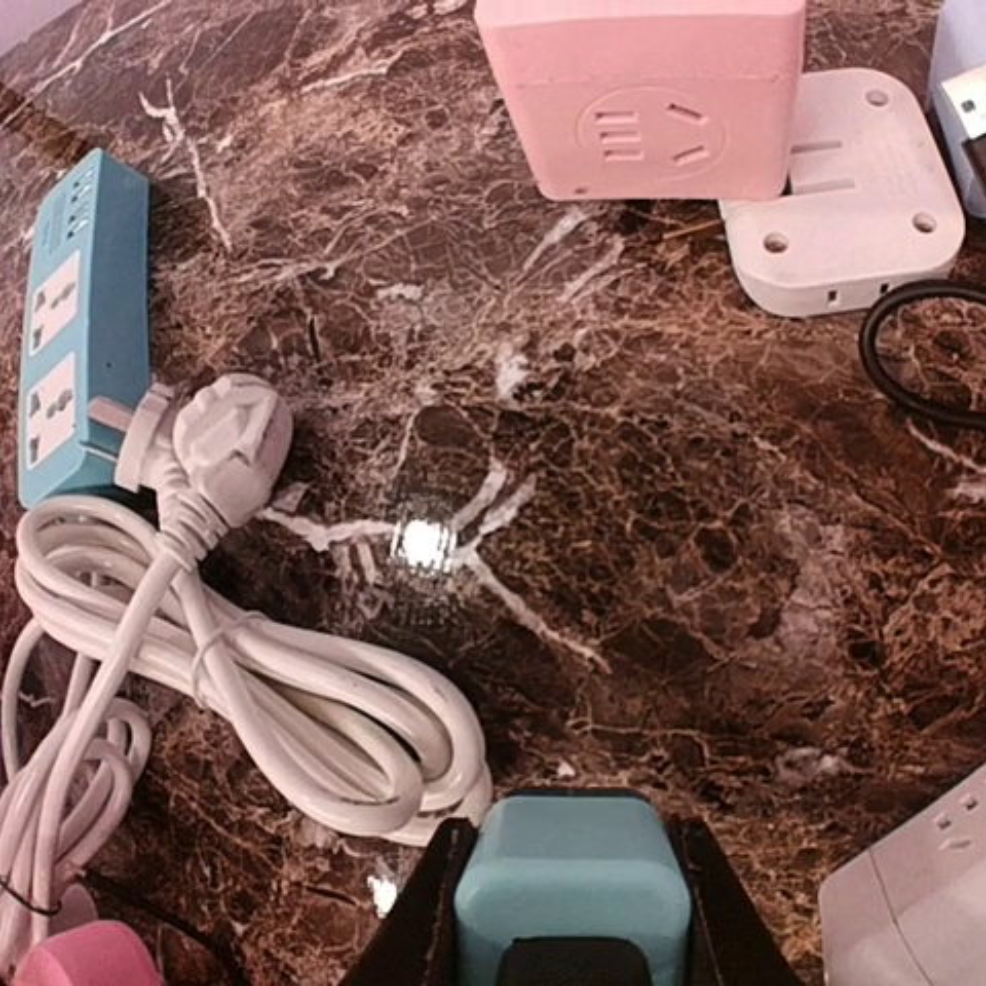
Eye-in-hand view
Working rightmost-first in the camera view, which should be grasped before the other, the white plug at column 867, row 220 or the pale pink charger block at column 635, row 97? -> the white plug
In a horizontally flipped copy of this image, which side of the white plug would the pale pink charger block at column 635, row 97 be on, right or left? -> right
